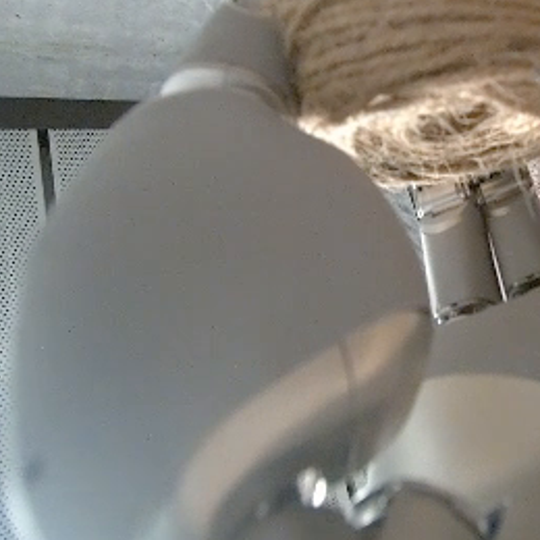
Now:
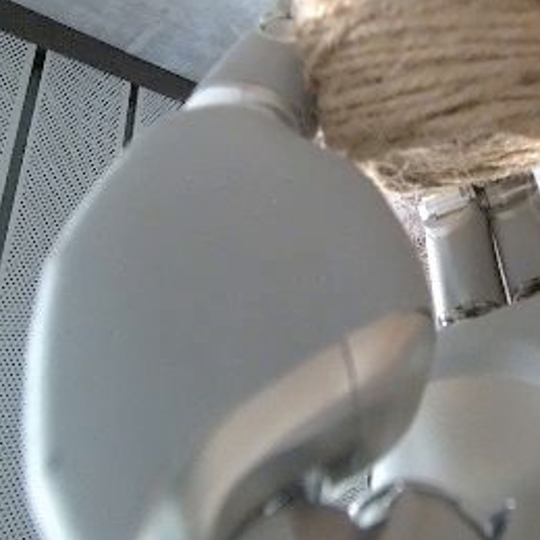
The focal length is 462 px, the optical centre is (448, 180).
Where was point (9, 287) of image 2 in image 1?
hidden
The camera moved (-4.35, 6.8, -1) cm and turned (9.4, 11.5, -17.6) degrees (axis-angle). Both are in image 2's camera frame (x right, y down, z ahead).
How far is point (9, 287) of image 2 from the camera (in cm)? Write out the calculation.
Same point in image 1: hidden, so can't triangulate
Depth ≈ 89.8 cm
